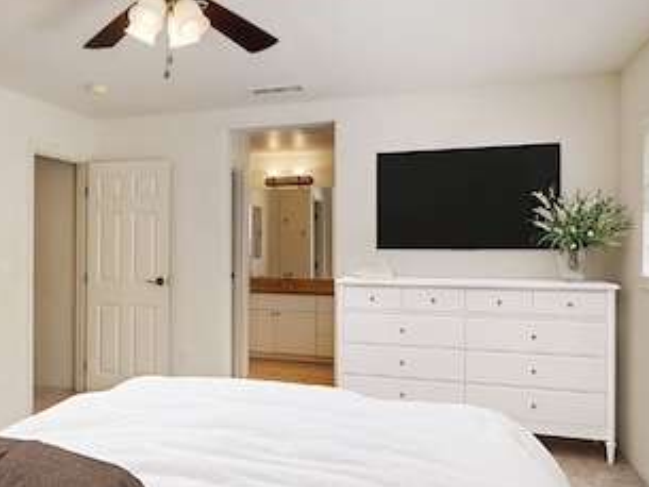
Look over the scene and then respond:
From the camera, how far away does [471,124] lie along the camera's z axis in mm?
4501

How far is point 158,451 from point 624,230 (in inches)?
136

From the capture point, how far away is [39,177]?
5087mm

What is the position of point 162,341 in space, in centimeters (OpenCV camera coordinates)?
(-135, 81, 482)

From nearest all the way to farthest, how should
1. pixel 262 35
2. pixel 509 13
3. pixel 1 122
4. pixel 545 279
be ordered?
pixel 262 35, pixel 509 13, pixel 1 122, pixel 545 279

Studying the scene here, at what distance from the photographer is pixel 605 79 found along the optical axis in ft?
14.3

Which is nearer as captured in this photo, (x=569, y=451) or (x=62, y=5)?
(x=62, y=5)

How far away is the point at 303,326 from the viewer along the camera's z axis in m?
6.69

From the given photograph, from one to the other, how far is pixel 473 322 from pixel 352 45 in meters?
1.86

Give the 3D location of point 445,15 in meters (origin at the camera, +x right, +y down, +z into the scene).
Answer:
(0.54, -1.08, 3.03)

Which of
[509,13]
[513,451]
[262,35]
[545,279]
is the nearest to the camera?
[513,451]

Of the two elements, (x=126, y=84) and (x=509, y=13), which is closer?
(x=509, y=13)

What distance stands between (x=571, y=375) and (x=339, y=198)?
1.87 metres

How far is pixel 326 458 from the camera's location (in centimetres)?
155

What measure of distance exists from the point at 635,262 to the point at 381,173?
1621 millimetres

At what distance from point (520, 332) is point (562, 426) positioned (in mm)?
587

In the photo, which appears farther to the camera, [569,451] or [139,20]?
[569,451]

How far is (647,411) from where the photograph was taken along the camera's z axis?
3.63m

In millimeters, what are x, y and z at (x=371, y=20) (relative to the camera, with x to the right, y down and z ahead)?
(200, -1085, 3020)

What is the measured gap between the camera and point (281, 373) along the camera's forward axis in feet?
20.0

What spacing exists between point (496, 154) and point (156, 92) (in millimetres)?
2398

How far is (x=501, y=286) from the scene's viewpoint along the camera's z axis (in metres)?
4.01

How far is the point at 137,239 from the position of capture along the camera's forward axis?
4825 millimetres
